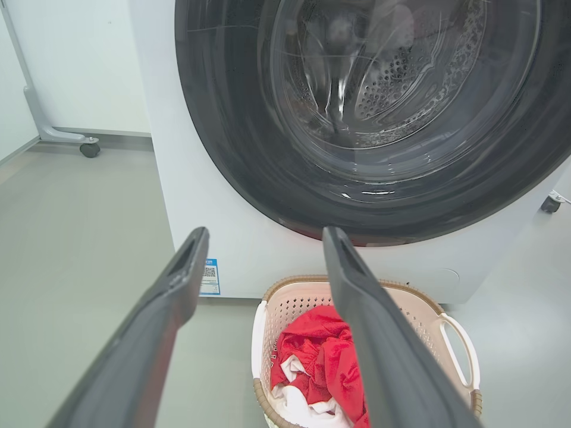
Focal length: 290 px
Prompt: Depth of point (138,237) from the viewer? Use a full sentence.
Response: Point (138,237) appears at a camera distance of 71.7 cm.

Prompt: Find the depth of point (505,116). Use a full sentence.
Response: Point (505,116) appears at a camera distance of 37.4 cm.

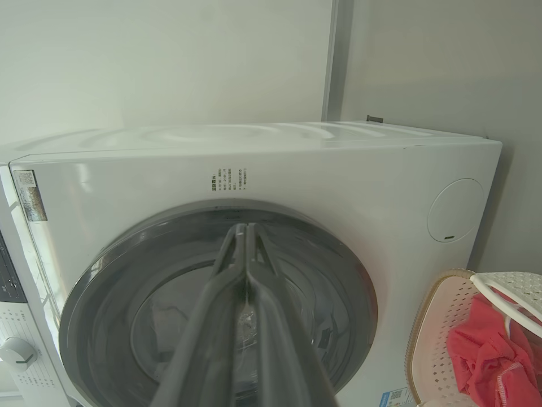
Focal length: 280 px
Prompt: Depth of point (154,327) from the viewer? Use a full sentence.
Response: Point (154,327) appears at a camera distance of 43.9 cm.

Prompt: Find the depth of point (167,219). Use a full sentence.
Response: Point (167,219) appears at a camera distance of 35.6 cm.

